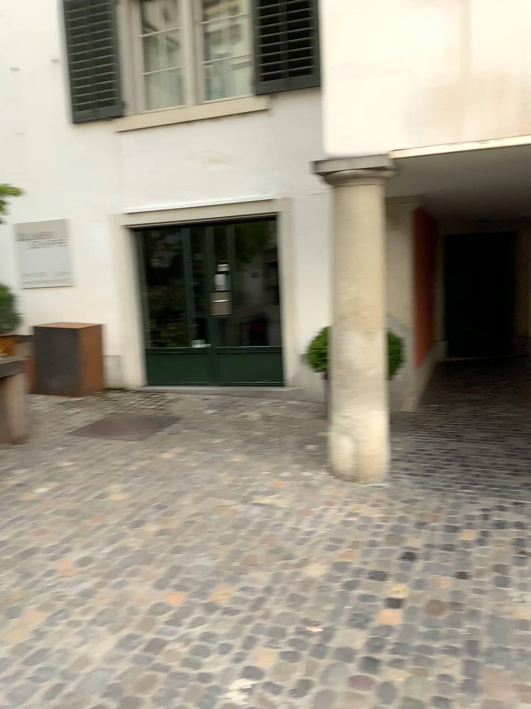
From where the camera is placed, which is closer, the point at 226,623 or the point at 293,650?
the point at 293,650

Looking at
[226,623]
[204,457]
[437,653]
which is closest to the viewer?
[437,653]

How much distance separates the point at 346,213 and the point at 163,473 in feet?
7.40

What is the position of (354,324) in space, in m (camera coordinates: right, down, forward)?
(0.61, -0.20, 4.09)

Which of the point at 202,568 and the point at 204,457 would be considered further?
the point at 204,457

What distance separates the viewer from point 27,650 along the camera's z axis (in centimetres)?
237

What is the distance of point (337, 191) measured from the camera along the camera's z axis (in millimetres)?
3969

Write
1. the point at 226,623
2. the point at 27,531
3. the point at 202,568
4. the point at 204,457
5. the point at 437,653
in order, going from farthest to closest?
1. the point at 204,457
2. the point at 27,531
3. the point at 202,568
4. the point at 226,623
5. the point at 437,653

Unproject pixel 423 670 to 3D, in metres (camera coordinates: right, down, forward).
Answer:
(0.59, 1.20, 2.22)

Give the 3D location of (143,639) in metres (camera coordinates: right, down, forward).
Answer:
(-0.50, 1.18, 2.42)

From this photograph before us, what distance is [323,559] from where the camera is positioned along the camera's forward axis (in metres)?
3.08

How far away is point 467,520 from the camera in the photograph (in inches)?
138

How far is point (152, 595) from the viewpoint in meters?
2.74

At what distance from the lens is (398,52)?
3760 millimetres

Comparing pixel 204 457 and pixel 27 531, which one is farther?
pixel 204 457

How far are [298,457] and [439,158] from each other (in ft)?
7.92

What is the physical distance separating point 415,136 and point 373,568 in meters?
2.63

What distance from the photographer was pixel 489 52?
141 inches

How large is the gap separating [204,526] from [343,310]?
1706 mm

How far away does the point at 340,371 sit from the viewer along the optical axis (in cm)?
415

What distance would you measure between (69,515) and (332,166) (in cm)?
278

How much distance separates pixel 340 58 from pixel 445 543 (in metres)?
3.09

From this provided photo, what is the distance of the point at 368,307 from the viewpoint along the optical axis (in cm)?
408
